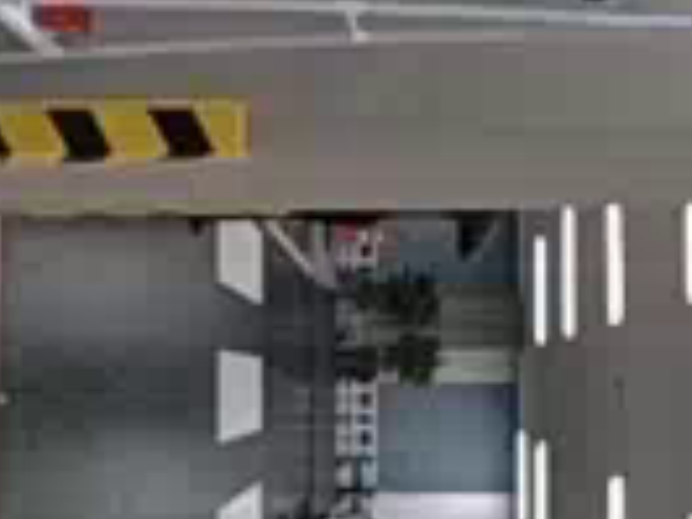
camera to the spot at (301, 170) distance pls 2.27 m
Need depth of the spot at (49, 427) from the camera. 3.53 m
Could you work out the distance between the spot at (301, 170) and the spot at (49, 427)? 1.67 m
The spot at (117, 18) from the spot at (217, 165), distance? 0.34 m
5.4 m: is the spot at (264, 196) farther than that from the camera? no
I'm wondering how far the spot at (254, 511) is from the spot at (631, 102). 6.55 m
